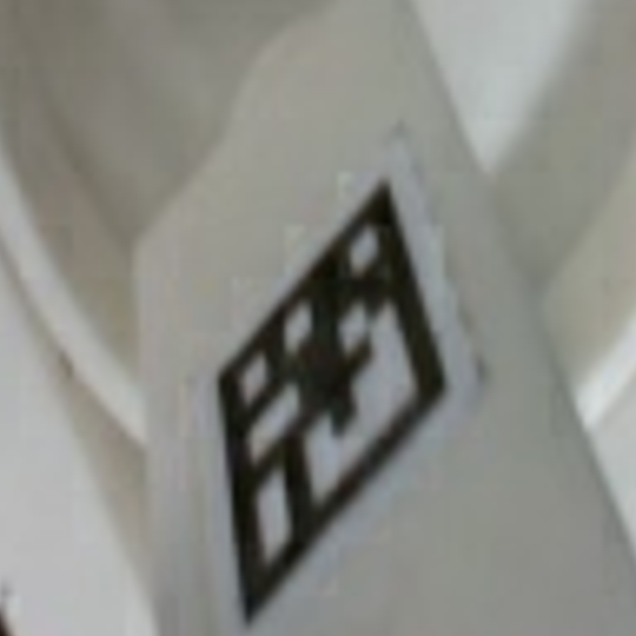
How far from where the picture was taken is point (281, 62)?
0.14 metres

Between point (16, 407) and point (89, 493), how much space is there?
0.01m

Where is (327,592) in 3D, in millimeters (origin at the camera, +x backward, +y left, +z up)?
(-83, -1, -12)

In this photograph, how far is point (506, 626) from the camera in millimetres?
73

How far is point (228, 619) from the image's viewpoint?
8.8 cm

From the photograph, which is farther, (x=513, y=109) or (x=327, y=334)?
(x=513, y=109)

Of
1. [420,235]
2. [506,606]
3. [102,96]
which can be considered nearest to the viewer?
[506,606]

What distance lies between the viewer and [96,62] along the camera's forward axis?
13.8cm

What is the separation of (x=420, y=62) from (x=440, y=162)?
1.2 centimetres

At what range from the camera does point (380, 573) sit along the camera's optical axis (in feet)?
0.27

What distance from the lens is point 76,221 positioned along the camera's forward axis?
132 millimetres

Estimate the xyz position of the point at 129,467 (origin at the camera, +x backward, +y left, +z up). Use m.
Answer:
(-0.134, 0.023, -0.010)

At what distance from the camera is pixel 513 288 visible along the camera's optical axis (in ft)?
0.28

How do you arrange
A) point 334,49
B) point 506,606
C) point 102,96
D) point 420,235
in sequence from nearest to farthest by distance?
point 506,606
point 420,235
point 334,49
point 102,96

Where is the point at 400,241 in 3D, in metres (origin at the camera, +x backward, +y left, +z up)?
(-0.096, -0.008, 0.004)

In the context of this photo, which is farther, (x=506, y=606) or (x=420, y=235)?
(x=420, y=235)

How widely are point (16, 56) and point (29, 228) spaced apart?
1.7 centimetres

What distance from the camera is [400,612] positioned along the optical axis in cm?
7.8

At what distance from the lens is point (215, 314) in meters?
0.11

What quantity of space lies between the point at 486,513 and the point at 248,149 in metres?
0.05

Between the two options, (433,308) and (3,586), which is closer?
(433,308)
